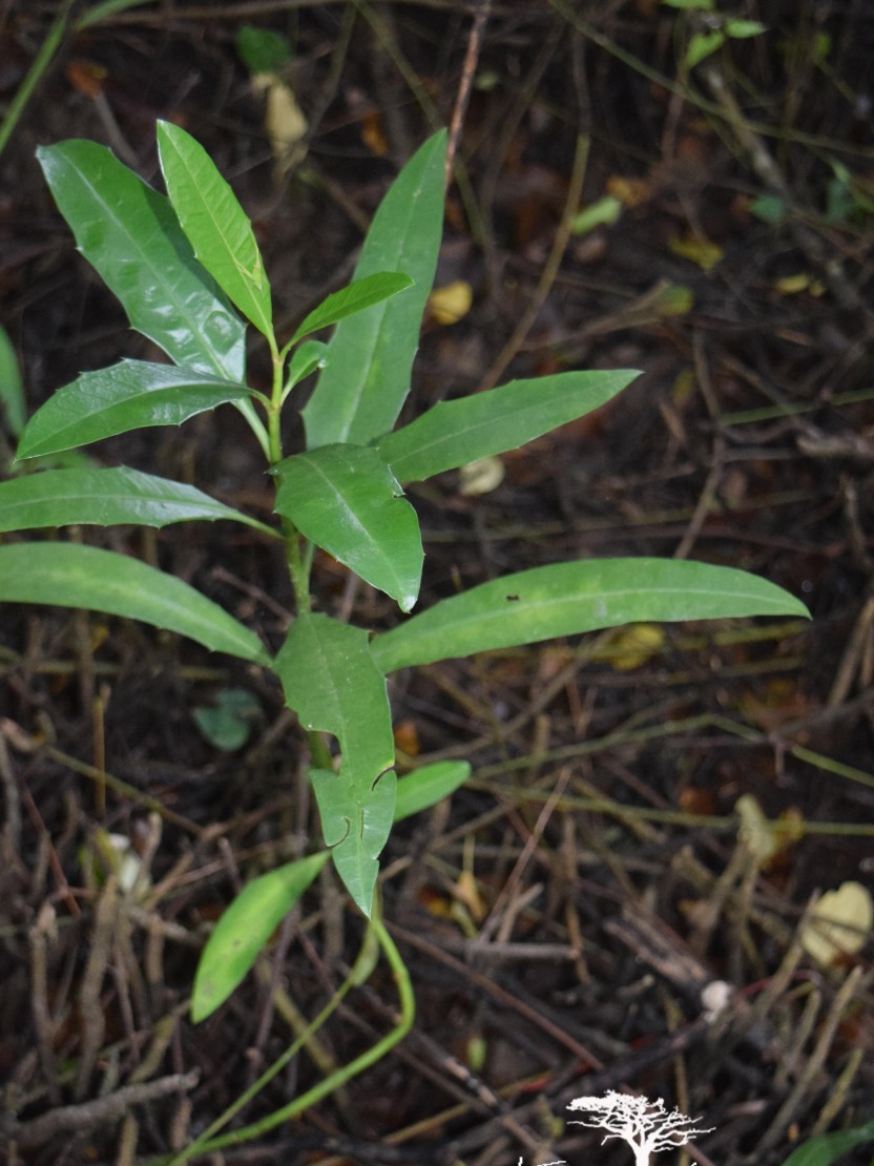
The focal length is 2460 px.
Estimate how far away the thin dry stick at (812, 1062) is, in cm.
80.1
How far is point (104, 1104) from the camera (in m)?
0.764
